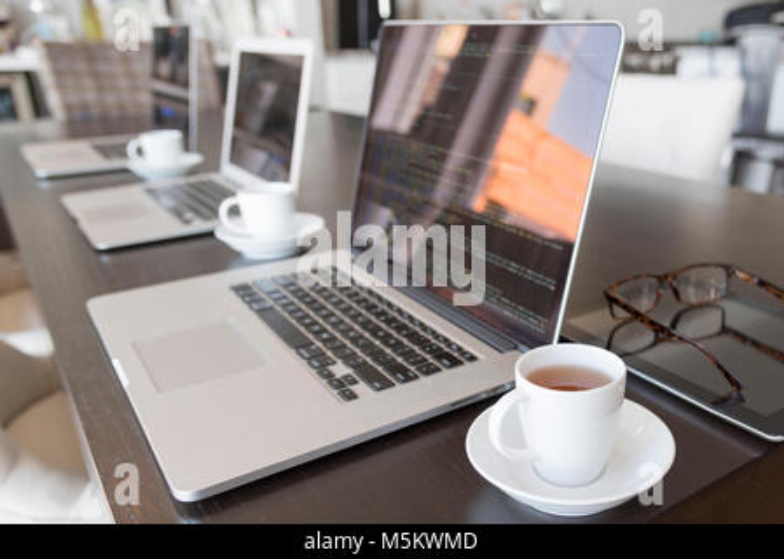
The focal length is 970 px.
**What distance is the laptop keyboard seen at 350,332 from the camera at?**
72.0 cm

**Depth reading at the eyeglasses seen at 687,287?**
77.3 cm

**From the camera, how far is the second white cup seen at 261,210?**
92.3 cm

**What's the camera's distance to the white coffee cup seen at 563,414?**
53.9 cm

